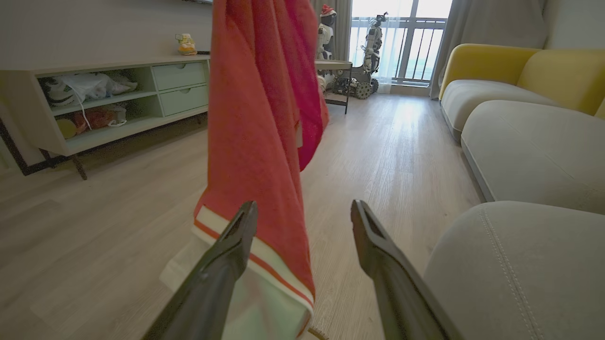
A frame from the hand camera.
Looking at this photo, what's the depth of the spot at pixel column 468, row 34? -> Approximately 9 feet.
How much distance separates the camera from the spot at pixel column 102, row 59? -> About 5 feet.
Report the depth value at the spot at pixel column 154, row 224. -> 3 feet from the camera.
